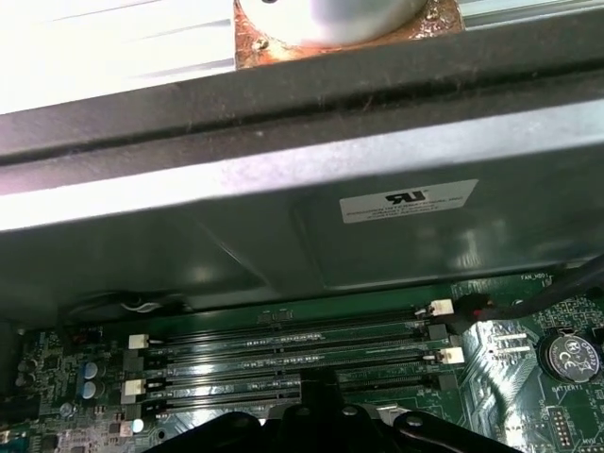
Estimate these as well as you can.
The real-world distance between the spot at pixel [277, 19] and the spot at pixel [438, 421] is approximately 247 mm.
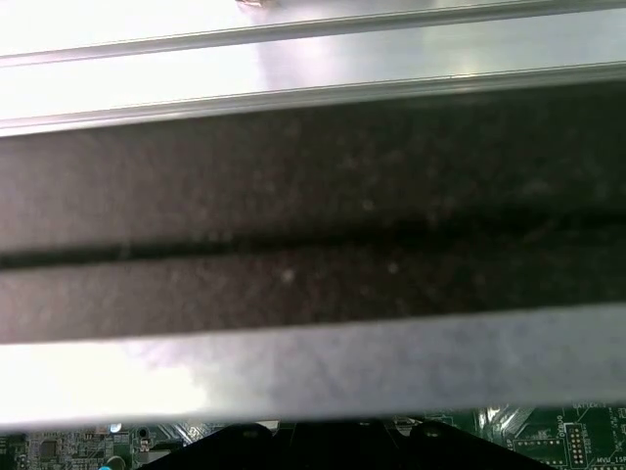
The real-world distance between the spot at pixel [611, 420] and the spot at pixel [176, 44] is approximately 277 mm.
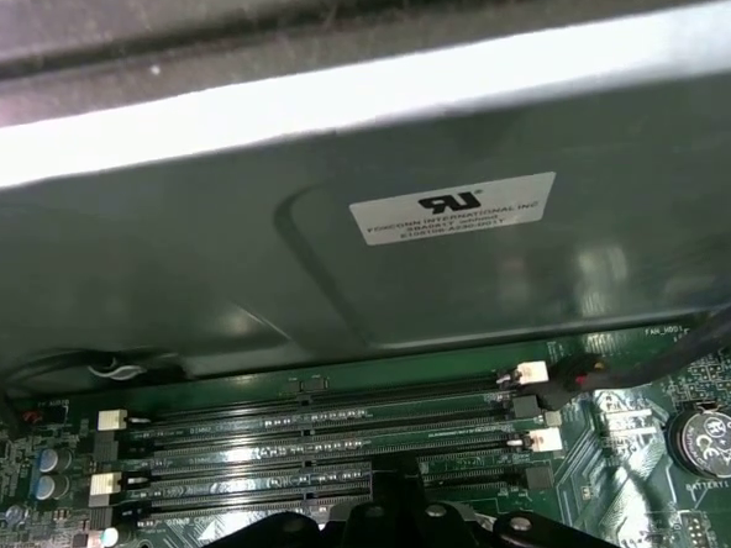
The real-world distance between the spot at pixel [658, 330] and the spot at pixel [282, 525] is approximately 142 mm.
